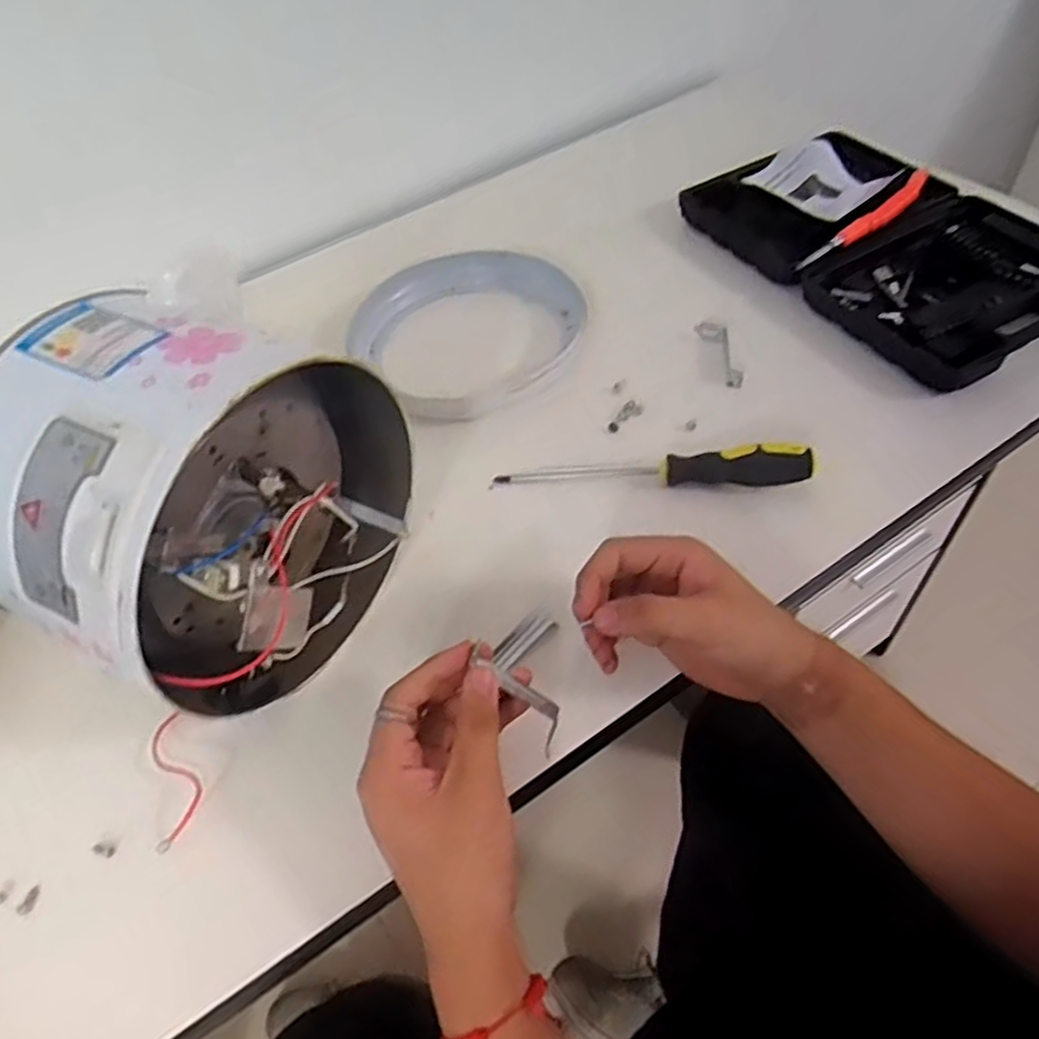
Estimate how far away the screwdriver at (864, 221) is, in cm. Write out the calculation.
Edge pixels: (799, 270), (925, 171)
Real span parallel to the image plane ~ 14.1 cm
Apparent span = sqrt((925 - 799)**2 + (270 - 171)**2) = 160 px
Focal length ~ 750 px
Depth = focal length * real span / apparent span = 750 * 14.1 / 160 = 66.1 cm
